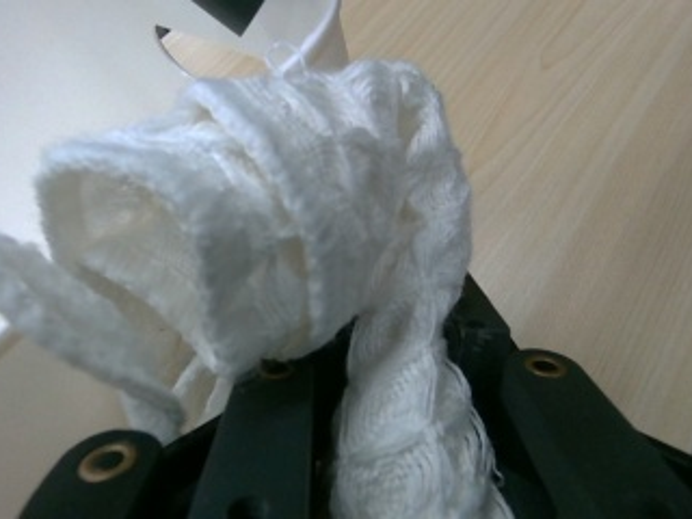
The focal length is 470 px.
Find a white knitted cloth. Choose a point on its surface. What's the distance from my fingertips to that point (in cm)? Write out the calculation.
Where the fingertips would meet: at (384, 290), depth ~ 11.4 cm
White knitted cloth: at (256, 219), depth ~ 6.2 cm
Forward = object depth - fingertip depth = 6.2 - 11.4 = -5.2 cm
Right of the fingertips ~ -2.1 cm
Down from the fingertips ~ -1.3 cm
Distance = sqrt(forward**2 + right**2 + down**2) = sqrt((-5.2)**2 + (-2.1)**2 + (-1.3)**2) = 5.8 cm
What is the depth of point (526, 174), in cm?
24.0
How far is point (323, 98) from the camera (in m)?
0.069
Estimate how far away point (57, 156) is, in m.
0.065
